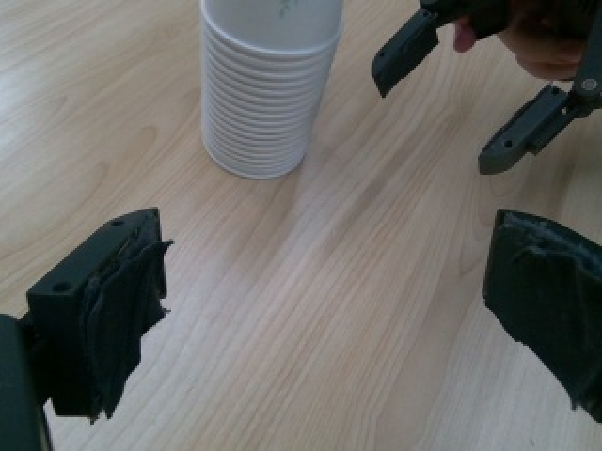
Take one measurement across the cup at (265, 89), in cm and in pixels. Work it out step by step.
Physical size ≈ 6.8 cm
Edge pixels: (202, 89), (324, 89)
Size in pixels = 324 - 202 = 122 px
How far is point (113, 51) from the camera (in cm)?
31.1
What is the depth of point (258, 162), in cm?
25.3
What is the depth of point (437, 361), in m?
0.220
